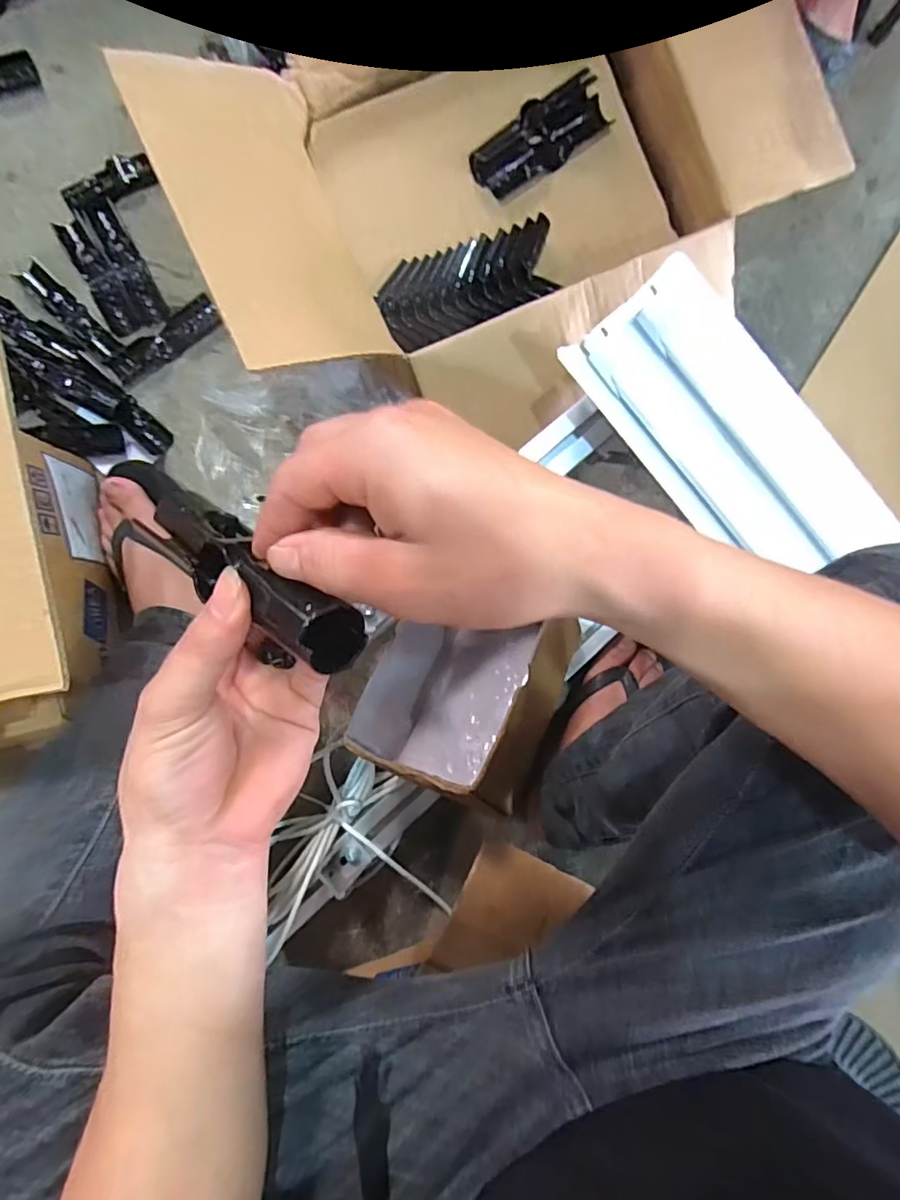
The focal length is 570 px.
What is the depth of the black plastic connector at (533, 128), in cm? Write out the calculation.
Endpoints: (472, 176), (596, 78)
Actual span ≈ 14.9 cm
Span in pixels = √((596 - 472)² + (176 - 78)²) = 158 px
Depth = focal length · actual span / span in pixels = 570 · 14.9 / 158 = 53.8 cm
